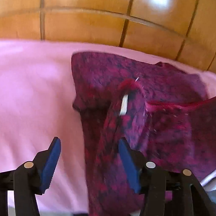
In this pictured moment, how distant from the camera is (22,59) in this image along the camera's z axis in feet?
1.004

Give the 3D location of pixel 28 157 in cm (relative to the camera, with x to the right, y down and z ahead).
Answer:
(-10.4, 6.7, 14.0)

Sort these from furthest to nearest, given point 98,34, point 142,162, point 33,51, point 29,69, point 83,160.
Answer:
point 98,34
point 33,51
point 29,69
point 83,160
point 142,162

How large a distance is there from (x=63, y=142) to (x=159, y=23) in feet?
2.034

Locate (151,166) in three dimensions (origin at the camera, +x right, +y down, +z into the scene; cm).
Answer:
(3.0, 3.9, 7.7)

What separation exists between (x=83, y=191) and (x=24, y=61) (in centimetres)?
35.5

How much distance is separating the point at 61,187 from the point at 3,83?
0.833ft

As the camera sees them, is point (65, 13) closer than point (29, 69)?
No

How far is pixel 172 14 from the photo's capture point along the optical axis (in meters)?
0.441

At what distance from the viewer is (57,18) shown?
1.289ft

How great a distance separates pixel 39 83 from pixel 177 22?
0.664 meters

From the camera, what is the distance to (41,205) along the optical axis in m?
0.106

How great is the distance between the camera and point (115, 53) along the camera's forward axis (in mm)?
442

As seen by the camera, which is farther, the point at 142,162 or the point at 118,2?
the point at 118,2

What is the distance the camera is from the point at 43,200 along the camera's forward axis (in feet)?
0.363

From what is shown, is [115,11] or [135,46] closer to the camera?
[115,11]

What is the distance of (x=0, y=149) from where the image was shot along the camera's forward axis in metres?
0.131

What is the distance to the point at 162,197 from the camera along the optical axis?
0.051 meters

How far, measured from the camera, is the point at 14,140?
0.485 feet

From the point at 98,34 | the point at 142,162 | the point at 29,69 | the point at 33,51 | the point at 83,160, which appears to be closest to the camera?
the point at 142,162

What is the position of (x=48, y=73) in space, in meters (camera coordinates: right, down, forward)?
(-0.137, -0.082, 0.273)

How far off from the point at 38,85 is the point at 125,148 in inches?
8.67

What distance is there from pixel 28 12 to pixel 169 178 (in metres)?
0.599
